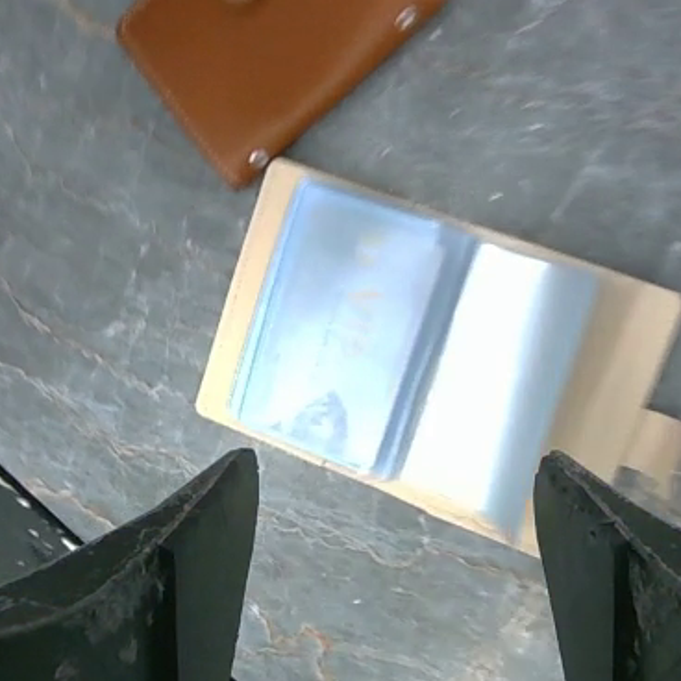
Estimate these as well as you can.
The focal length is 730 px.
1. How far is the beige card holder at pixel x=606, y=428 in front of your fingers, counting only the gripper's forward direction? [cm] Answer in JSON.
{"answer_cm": 6.6}
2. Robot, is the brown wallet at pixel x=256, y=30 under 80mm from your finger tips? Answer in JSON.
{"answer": false}
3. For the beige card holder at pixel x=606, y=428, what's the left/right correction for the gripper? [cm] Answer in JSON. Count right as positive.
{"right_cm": 7.3}
